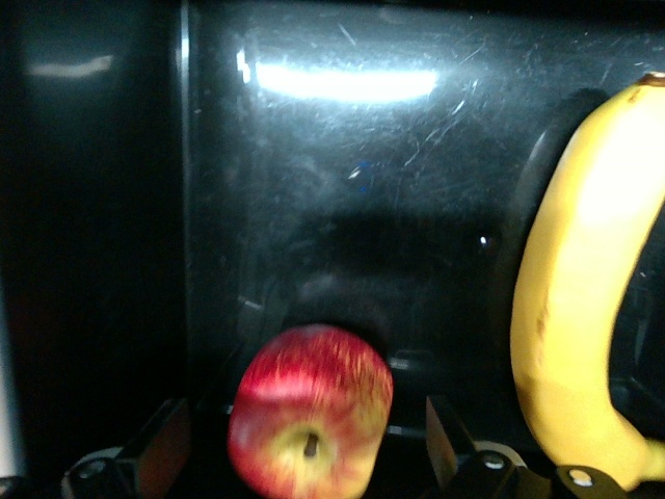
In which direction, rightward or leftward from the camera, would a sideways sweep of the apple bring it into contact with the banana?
rightward
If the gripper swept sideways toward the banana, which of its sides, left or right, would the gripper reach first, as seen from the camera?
left
